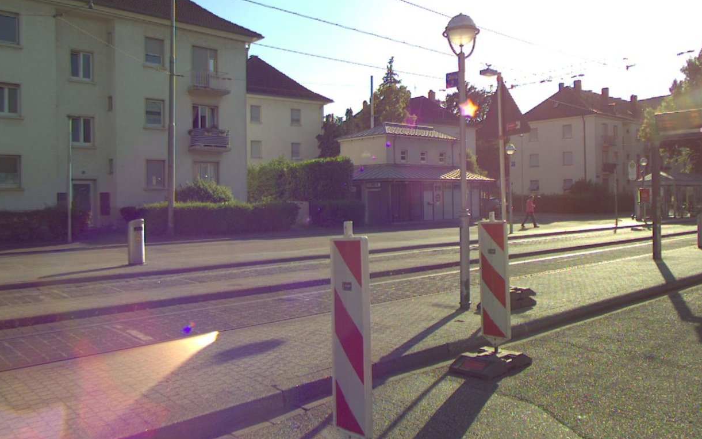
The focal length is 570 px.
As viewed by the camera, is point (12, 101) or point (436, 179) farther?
point (436, 179)

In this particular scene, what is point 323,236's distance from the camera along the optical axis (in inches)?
925

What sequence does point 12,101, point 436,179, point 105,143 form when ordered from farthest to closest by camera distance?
point 436,179
point 105,143
point 12,101

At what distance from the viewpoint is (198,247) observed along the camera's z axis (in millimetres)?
18713

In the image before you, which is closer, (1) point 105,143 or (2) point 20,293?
(2) point 20,293

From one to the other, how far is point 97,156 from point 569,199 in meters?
41.8

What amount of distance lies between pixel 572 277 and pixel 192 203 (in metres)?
17.8

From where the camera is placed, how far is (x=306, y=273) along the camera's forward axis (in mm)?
11258

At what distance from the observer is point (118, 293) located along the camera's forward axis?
359 inches

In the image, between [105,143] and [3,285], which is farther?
[105,143]

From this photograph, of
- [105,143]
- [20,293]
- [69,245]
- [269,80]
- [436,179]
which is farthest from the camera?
[269,80]

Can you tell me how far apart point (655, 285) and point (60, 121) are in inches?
954

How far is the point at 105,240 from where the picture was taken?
69.4ft

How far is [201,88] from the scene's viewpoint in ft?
92.5

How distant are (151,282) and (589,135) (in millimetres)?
59091

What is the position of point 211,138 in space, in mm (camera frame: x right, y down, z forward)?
(-7120, -3978, 28671)

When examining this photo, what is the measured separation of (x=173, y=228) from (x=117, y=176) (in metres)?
4.91

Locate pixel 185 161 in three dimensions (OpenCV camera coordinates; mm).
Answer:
(-8384, -2824, 28485)

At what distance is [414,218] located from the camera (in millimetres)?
35069

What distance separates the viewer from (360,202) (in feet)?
101

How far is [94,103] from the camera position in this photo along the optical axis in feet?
84.8

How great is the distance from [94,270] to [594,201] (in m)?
49.8

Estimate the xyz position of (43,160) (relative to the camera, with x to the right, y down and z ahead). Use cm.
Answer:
(-1323, -243, 2393)
